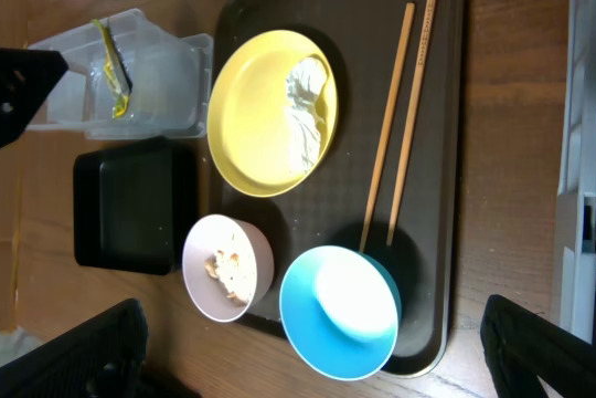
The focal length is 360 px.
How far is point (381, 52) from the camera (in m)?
0.344
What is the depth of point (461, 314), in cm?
30.5
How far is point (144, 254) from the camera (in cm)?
55.1
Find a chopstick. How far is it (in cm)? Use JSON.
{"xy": [400, 61], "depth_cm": 33.1}
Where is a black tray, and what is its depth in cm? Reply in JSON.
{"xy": [311, 217], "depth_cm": 38.6}
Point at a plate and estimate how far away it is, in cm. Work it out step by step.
Pixel: (247, 125)
Edge pixels: (272, 31), (272, 195)
Size in the image = 195 - 31 = 164 px
True size ≈ 18.2 cm
Distance = focal length × true size / size in the image = 360 × 18.2 / 164 = 40.0 cm
